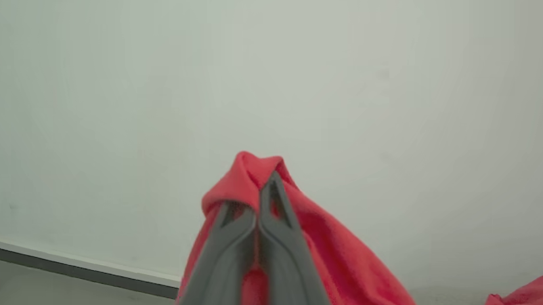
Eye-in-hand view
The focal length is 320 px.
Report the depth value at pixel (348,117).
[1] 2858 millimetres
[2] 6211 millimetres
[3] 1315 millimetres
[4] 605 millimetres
4

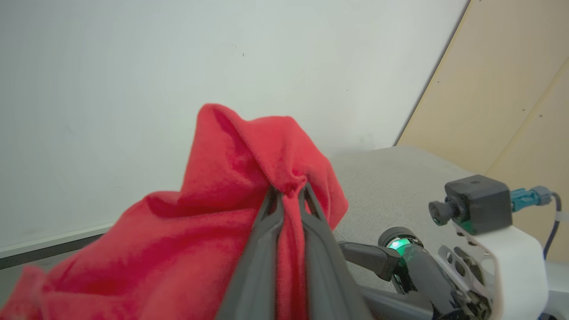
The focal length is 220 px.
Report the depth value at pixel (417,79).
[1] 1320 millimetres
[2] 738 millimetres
1

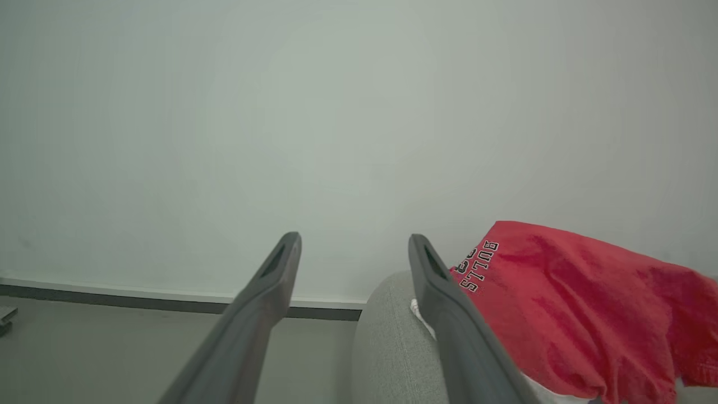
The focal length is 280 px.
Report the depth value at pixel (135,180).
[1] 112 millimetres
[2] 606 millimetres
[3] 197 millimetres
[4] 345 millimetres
2

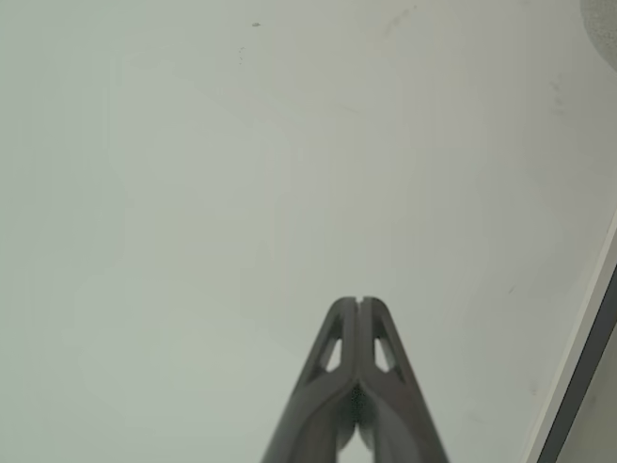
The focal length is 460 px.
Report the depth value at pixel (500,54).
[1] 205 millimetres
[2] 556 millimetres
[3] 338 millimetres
2

